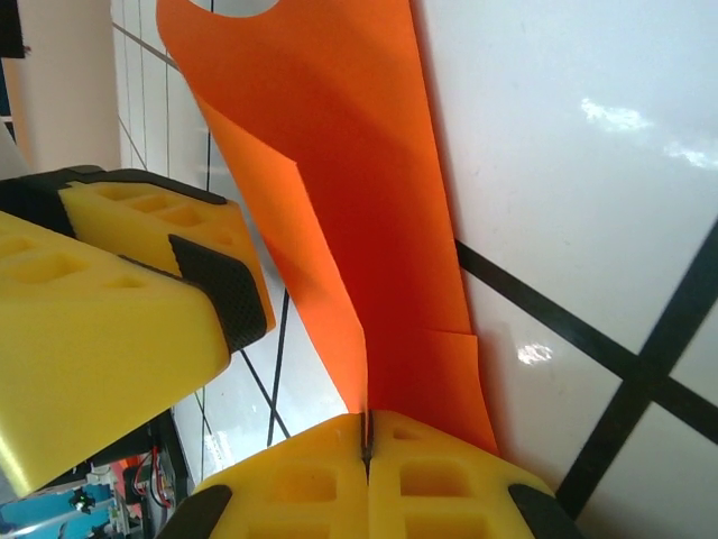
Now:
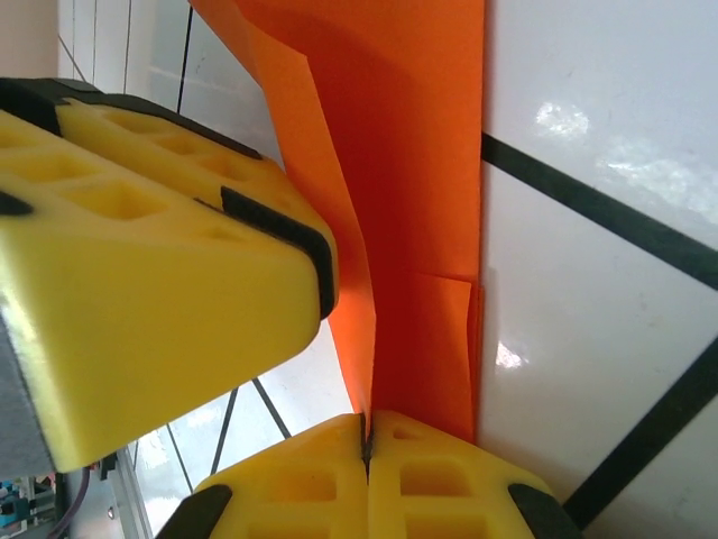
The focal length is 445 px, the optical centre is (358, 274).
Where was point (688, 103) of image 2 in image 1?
[561, 201]
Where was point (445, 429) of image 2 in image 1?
on the gripper
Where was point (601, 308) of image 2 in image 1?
[525, 376]
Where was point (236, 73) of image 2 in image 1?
hidden
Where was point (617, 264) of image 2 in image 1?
[531, 337]
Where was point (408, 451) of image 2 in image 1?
on the gripper
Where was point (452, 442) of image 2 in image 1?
on the gripper
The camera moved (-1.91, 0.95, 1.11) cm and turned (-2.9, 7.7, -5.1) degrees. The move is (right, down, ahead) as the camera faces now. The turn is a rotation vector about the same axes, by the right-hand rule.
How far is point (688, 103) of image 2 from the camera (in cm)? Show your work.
Match in image 1: (561, 201)
Lens distortion: small
Corrected for the turn = (561, 201) rotated by (2.9, -7.7, 5.1) degrees = (500, 197)
Parallax in x = 500 - 688 = -188 px
Pixels from centre = 500 - 358 = 142 px
Depth = (focal length · move right - pixels from centre · move ahead) / parallax = (445 · (-1.91) - 142 · 1.11) / (-188) = (-849.95 - 157.62) / (-188) = -1007.57 / (-188) = 5.4 cm
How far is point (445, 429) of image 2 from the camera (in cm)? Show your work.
Match in image 1: it moves with the camera, so can't triangulate
Estimated depth ≈ 8.4 cm
